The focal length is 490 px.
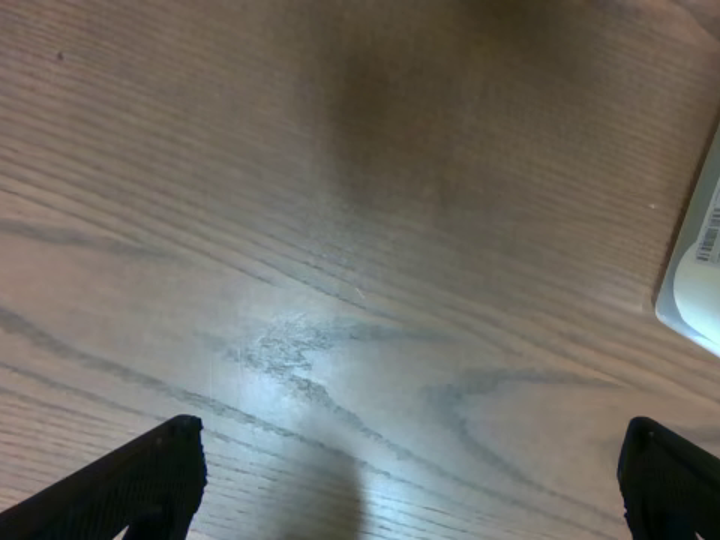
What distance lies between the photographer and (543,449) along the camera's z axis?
265 millimetres

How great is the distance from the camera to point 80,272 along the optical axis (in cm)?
25.5

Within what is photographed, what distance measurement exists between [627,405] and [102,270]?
28.8 centimetres

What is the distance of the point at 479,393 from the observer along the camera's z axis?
26.1cm

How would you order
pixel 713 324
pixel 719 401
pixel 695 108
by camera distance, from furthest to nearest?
pixel 719 401 → pixel 695 108 → pixel 713 324

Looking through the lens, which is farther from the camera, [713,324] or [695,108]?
[695,108]

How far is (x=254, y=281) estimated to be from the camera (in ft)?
0.833

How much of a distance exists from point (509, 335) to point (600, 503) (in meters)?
0.118

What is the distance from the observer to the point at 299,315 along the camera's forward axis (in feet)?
0.840

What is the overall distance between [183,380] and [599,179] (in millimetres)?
240

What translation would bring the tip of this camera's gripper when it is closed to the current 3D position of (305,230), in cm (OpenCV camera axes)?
(-3.5, -5.4, 15.4)

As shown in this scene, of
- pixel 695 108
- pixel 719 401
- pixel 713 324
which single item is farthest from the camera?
pixel 719 401

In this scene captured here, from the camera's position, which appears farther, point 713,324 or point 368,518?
point 368,518

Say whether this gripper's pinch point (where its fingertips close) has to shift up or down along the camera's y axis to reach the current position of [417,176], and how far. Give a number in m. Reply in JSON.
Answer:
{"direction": "up", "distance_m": 0.081}

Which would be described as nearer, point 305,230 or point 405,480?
point 305,230

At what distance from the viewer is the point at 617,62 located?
0.763 feet

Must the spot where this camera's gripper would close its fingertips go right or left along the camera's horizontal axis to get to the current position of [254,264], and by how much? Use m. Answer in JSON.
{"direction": "left", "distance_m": 0.061}

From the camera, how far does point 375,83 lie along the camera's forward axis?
237 millimetres

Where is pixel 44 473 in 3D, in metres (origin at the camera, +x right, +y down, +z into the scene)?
(-0.167, 0.108, 0.273)

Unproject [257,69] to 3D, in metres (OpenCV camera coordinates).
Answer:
(-0.048, -0.096, 0.238)

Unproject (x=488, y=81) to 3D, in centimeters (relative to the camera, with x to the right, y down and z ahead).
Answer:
(6.4, -9.3, 23.6)

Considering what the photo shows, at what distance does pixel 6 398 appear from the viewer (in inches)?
10.48

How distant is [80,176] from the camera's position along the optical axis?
24.7 cm

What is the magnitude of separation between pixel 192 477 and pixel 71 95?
0.217 meters

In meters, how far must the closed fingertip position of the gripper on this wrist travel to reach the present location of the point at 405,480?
0.194

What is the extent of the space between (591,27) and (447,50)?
0.073 meters

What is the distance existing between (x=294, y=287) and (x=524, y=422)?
0.146 m
